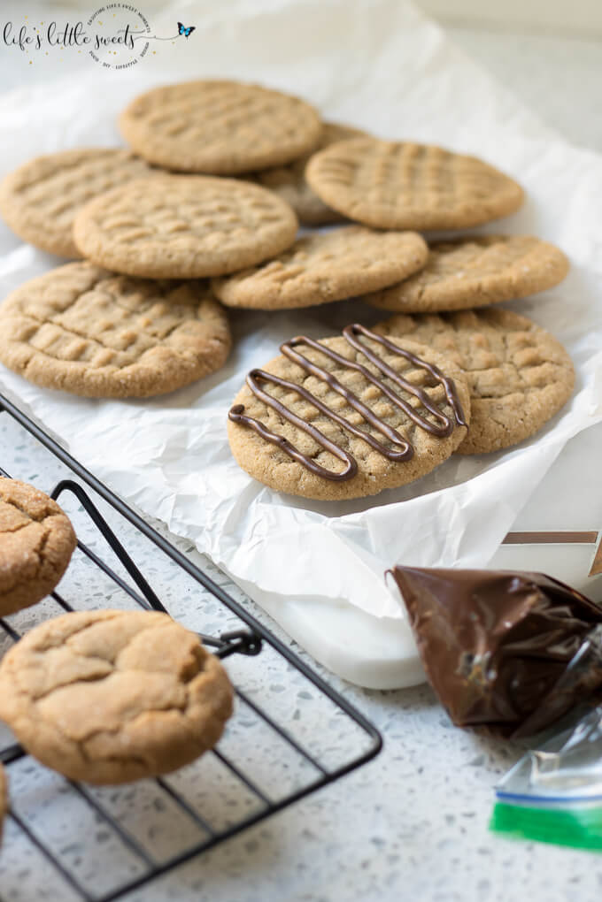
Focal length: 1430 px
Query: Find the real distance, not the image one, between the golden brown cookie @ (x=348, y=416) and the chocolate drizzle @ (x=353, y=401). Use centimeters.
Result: 0.6 centimeters.
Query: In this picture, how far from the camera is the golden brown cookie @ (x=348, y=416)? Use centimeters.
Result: 43.6 centimeters.
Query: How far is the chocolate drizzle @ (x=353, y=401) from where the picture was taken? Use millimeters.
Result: 439 millimeters.
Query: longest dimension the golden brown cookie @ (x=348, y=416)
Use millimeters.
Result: 74 millimeters.
